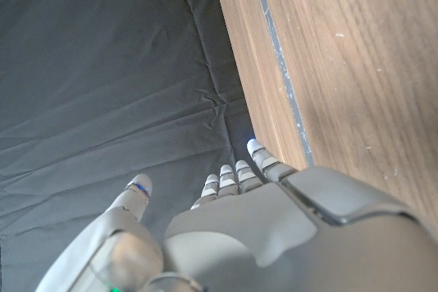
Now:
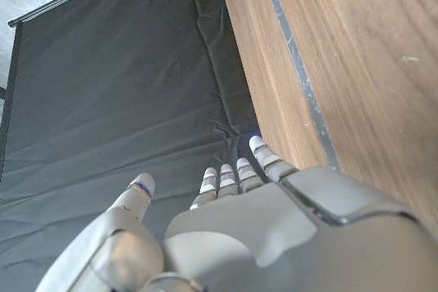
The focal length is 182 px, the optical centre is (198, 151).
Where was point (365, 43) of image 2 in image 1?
[316, 19]
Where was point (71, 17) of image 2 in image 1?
out of view
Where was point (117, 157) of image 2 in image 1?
[111, 129]
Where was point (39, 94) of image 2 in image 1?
[21, 69]
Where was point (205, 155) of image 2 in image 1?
[195, 123]
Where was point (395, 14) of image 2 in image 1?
out of view
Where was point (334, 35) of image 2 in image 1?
[297, 11]
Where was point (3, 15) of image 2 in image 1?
out of view
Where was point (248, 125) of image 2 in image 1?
[234, 92]
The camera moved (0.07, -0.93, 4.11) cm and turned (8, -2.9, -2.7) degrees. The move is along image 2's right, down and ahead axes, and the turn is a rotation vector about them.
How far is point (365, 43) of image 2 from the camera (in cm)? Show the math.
Same point in image 1: (316, 19)
Lens distortion: small, but non-square pixels can throw off triangulation
Estimated depth ≈ 12.5 cm
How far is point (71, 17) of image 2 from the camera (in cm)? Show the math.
Same point in image 1: out of view, so can't triangulate
Estimated depth ≈ 74.0 cm
